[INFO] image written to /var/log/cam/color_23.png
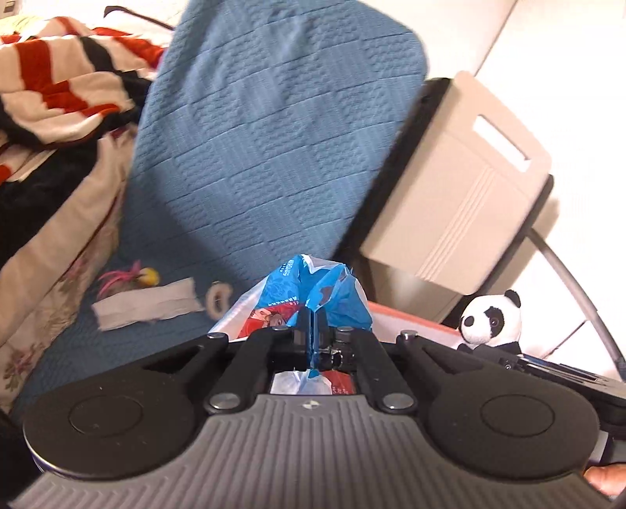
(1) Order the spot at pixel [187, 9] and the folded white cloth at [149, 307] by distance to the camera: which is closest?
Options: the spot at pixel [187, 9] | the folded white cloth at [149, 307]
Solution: the spot at pixel [187, 9]
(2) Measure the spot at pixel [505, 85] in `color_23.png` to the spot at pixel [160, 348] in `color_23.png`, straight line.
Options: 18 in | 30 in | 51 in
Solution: 51 in
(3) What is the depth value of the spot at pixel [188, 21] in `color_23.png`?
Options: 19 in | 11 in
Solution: 11 in
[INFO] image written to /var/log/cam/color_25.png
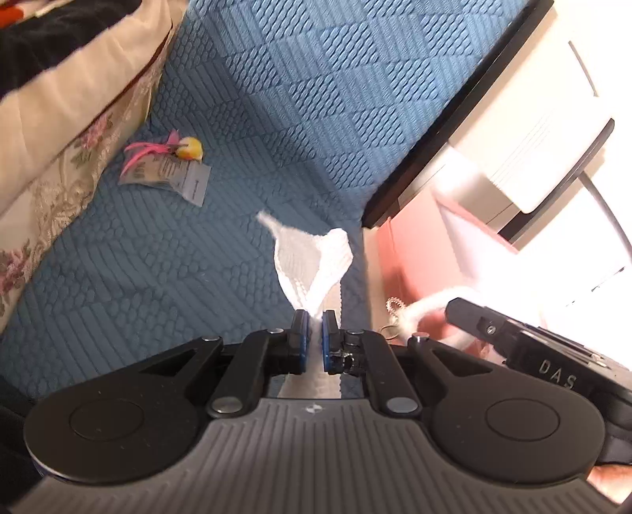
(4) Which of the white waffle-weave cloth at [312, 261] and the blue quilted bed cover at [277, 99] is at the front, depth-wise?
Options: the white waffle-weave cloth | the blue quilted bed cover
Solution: the white waffle-weave cloth
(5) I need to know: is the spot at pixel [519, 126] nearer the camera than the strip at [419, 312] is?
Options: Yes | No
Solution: No
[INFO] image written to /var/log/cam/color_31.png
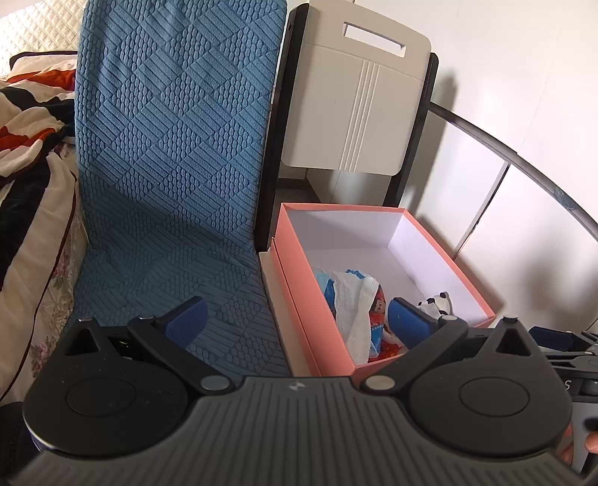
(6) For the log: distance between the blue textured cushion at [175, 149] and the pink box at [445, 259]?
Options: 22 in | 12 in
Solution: 22 in
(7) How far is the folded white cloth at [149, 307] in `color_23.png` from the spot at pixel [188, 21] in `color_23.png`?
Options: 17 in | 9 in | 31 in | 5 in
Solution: 17 in
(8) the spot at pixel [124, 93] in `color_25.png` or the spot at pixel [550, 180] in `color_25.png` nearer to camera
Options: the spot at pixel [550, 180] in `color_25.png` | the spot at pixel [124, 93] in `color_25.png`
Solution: the spot at pixel [124, 93] in `color_25.png`
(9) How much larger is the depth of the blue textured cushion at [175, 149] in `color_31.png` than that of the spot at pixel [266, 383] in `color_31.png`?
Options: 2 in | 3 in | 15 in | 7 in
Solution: 15 in
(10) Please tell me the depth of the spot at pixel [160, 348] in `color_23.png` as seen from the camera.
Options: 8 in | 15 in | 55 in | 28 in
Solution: 15 in
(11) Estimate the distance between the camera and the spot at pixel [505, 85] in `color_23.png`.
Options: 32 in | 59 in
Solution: 32 in
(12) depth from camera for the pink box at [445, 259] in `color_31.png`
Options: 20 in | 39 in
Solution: 20 in
